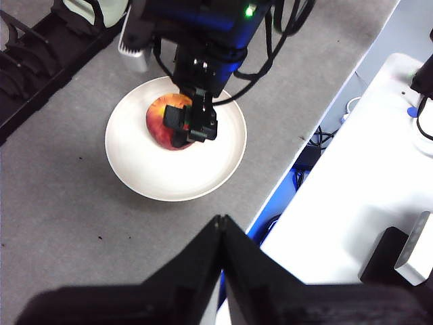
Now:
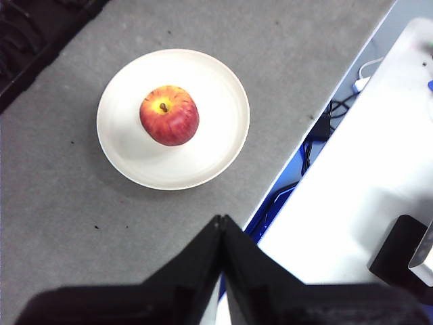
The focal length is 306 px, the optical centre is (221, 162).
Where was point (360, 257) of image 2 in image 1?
[352, 268]
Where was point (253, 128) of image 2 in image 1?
[249, 147]
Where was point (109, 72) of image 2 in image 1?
[117, 95]
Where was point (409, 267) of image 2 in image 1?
[395, 268]
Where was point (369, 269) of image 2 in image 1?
[360, 278]
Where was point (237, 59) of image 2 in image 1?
[235, 86]
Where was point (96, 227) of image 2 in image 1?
[100, 237]
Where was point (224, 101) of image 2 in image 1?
[224, 122]
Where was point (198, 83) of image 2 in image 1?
hidden
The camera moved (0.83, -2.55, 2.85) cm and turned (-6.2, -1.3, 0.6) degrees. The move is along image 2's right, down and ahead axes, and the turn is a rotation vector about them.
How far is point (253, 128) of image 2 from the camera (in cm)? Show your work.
Match in image 1: (249, 147)
Lens distortion: small
Without the rotation = (249, 147) rotated by (6.2, 1.3, -0.6) degrees = (256, 113)
Parallax in y = 113 - 128 = -15 px
Pixels from centre = 113 - 162 = -49 px
Depth = (focal length * move down - pixels from centre * move ahead) / parallax = (306 * (-2.55) - (-49) * 2.85) / (-15) = (-780.3 - (-139.65)) / (-15) = -640.65 / (-15) = 42.7 cm
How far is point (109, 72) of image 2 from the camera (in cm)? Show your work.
Match in image 1: (117, 95)
Lens distortion: small
Without the rotation = (117, 95) rotated by (6.2, 1.3, -0.6) degrees = (121, 61)
Parallax in x = 121 - 109 = 12 px
Pixels from centre = 121 - 221 = -100 px
Depth = (focal length * move right - pixels from centre * move ahead) / parallax = (306 * 0.83 - (-100) * 2.85) / 12 = (253.98 - (-285)) / 12 = 538.98 / 12 = 44.9 cm
